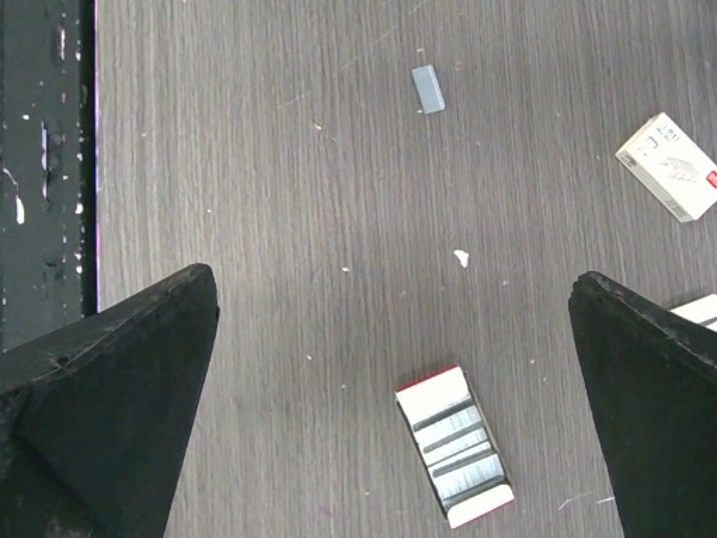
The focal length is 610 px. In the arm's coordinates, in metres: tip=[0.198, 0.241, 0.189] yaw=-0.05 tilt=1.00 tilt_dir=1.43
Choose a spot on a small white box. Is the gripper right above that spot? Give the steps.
Small white box: pixel (661, 155)
Where the gripper would land: (354, 285)
Offset right in the image ≈ 0.163 m
Offset up in the image ≈ 0.069 m
Image right, in the arm's axes = (cos(yaw), sin(yaw)) = (cos(-0.05), sin(-0.05)) = (0.999, -0.050)
Image up, in the arm's axes = (-sin(yaw), cos(yaw)) = (0.050, 0.999)
Move = offset right × image right + offset up × image up = 0.163 × (0.999, -0.050) + 0.069 × (0.050, 0.999) = (0.166, 0.061) m
Target = tip + move = (0.198, 0.241) + (0.166, 0.061) = (0.364, 0.302) m
Length of the move = √(0.166² + 0.061²) = 0.177 m
Lined up (within 0.02 m)? 0.177 ≥ 0.02, so no
